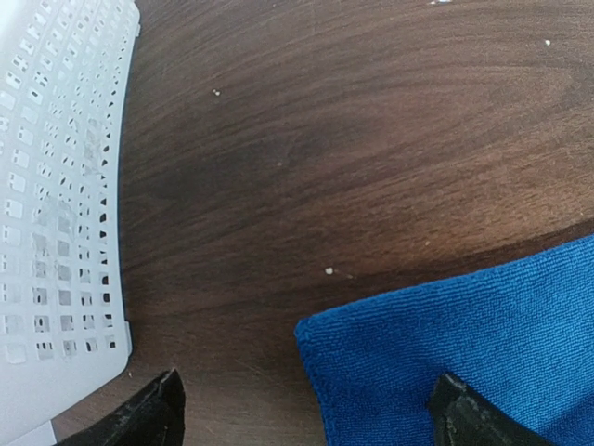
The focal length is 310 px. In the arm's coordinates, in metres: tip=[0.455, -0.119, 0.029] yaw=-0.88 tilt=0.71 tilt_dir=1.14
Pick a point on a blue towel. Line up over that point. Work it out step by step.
Blue towel: at (510, 327)
Where the gripper would land: (321, 383)
Offset right in the image ≈ 0.068 m
Offset up in the image ≈ 0.019 m
Image right, in the arm's axes = (cos(yaw), sin(yaw)) = (cos(-0.88), sin(-0.88)) = (0.637, -0.771)
Image up, in the arm's axes = (-sin(yaw), cos(yaw)) = (0.771, 0.637)
Move = offset right · image right + offset up · image up = 0.068 · (0.637, -0.771) + 0.019 · (0.771, 0.637) = (0.058, -0.040) m
Target = tip + move = (0.455, -0.119) + (0.058, -0.040) = (0.513, -0.159) m
Length of the move = √(0.058² + (-0.040)²) = 0.070 m
Lined up already (within 0.02 m)? 0.070 ≥ 0.02, so no
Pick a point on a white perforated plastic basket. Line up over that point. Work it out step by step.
White perforated plastic basket: at (65, 48)
Where the gripper would land: (321, 383)
Offset right in the image ≈ -0.115 m
Offset up in the image ≈ 0.150 m
Image right, in the arm's axes = (cos(yaw), sin(yaw)) = (cos(-0.88), sin(-0.88)) = (0.637, -0.771)
Image up, in the arm's axes = (-sin(yaw), cos(yaw)) = (0.771, 0.637)
Move = offset right · image right + offset up · image up = -0.115 · (0.637, -0.771) + 0.150 · (0.771, 0.637) = (0.042, 0.184) m
Target = tip + move = (0.455, -0.119) + (0.042, 0.184) = (0.497, 0.065) m
Length of the move = √(0.042² + 0.184²) = 0.189 m
Lined up already (within 0.02 m)? 0.189 ≥ 0.02, so no
